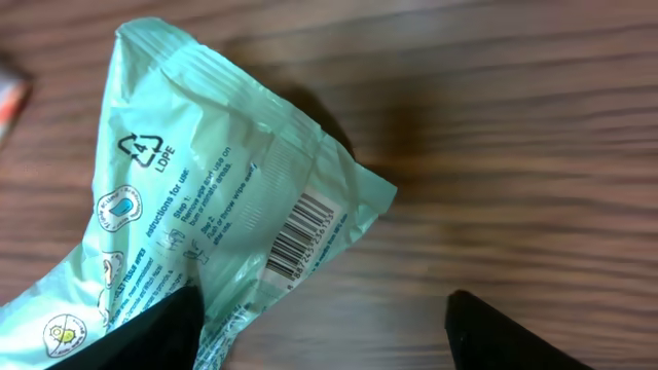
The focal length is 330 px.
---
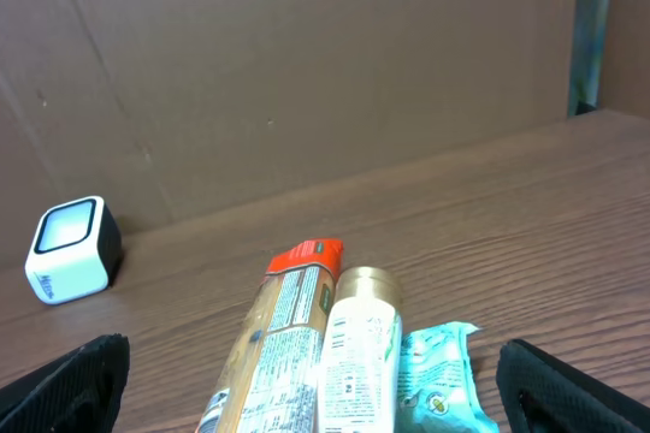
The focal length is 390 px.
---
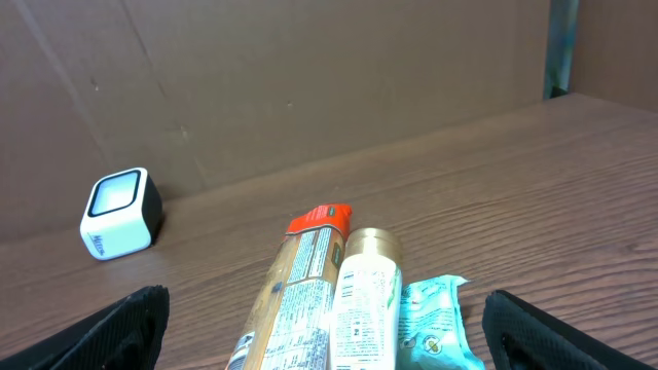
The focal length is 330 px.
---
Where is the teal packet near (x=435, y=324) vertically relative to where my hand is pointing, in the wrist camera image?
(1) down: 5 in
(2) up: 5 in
(1) down: 5 in
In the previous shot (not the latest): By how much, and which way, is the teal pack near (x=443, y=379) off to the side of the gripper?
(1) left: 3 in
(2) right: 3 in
(2) right: 3 in
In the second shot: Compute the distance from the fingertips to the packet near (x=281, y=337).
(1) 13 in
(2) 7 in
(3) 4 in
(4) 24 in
(2) 7 in
